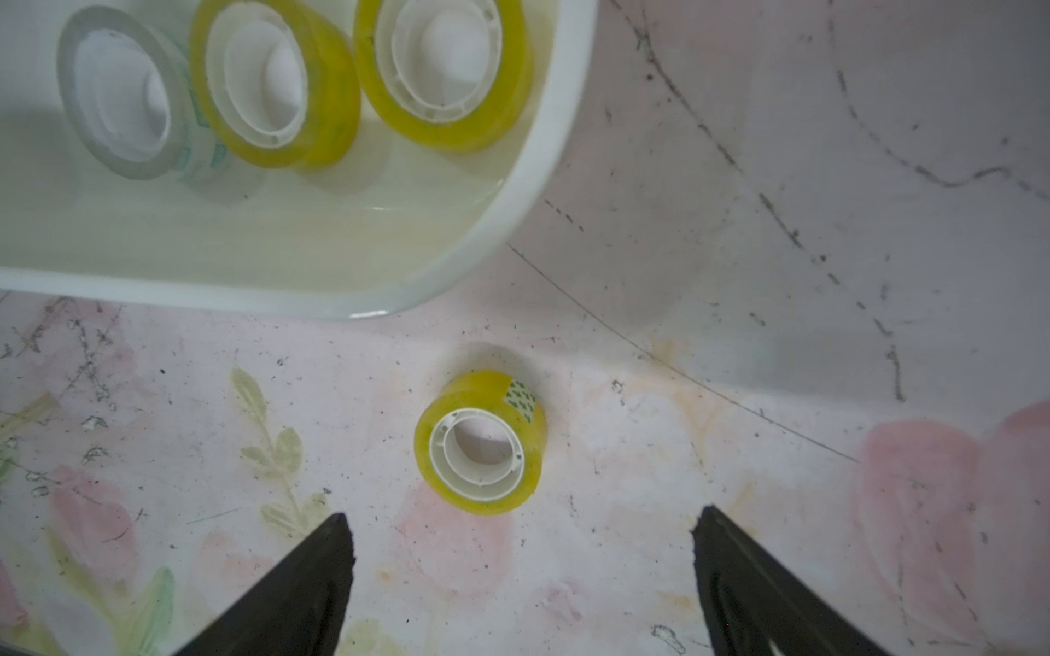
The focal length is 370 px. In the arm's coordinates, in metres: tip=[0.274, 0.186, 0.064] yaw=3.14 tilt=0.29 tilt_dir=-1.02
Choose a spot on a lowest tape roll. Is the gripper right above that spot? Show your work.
Lowest tape roll: pixel (486, 404)
Spot straight below the gripper: (537, 450)
Error right in the image: about -0.018 m
Error up in the image: about 0.017 m
Image right, in the arm's axes = (cos(yaw), sin(yaw)) = (cos(3.14), sin(3.14)) = (-1.000, 0.002)
Image up, in the arm's axes = (-sin(yaw), cos(yaw)) = (-0.002, -1.000)
Move = error right * image right + error up * image up = -0.018 * (-1.000, 0.002) + 0.017 * (-0.002, -1.000) = (0.018, -0.017) m
Target = tip + move = (0.274, 0.186) + (0.018, -0.017) = (0.292, 0.169) m
Length of the move = sqrt(0.018^2 + (-0.017)^2) = 0.025 m
Lined up (within 0.02 m)? 0.025 >= 0.02, so no
